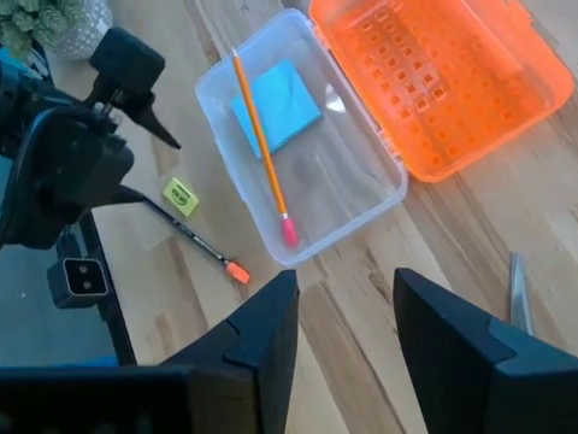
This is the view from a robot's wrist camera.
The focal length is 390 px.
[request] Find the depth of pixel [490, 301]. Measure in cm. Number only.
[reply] 29.4
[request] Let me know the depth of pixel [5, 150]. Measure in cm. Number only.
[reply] 24.1
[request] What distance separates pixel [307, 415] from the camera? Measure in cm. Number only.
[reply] 33.3
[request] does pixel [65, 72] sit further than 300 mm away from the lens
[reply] Yes
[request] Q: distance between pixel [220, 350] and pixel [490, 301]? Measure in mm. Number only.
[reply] 290
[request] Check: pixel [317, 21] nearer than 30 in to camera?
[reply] Yes
